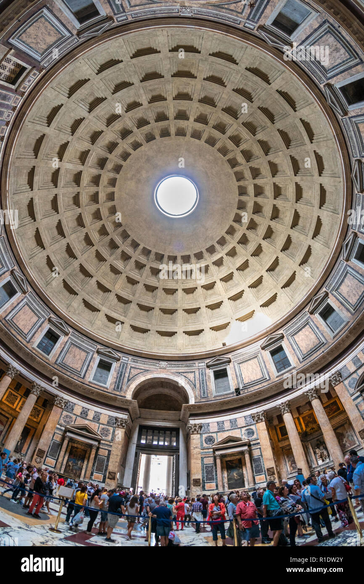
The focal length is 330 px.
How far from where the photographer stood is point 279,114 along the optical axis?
2545 cm

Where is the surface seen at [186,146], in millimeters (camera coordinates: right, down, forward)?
(461, -13925, 31281)

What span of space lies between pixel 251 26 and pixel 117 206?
19061mm

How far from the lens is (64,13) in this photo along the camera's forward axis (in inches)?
607

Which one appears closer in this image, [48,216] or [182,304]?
[48,216]

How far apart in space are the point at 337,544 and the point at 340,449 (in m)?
12.9

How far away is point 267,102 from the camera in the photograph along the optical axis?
25.3 m

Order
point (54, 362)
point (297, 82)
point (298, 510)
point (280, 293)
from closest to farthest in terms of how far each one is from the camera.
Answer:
1. point (298, 510)
2. point (297, 82)
3. point (54, 362)
4. point (280, 293)

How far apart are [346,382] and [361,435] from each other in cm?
322

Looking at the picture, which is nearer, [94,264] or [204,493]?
[204,493]

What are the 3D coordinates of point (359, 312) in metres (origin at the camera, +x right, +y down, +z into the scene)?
(11.37, 1.33, 21.00)

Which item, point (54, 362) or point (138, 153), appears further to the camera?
point (138, 153)

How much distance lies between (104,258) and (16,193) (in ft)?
34.5

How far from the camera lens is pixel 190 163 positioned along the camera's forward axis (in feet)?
106

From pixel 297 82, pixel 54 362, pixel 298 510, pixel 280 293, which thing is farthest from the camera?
pixel 280 293

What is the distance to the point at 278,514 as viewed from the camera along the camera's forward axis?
29.9 feet

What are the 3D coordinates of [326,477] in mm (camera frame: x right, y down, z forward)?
(5733, 7348, 12992)

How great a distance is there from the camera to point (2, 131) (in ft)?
62.3

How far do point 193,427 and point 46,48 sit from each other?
83.1 feet

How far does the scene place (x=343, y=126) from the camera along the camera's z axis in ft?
65.0

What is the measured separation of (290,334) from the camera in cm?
2662

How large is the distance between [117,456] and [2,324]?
1196 cm

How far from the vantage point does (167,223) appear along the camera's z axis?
3444cm
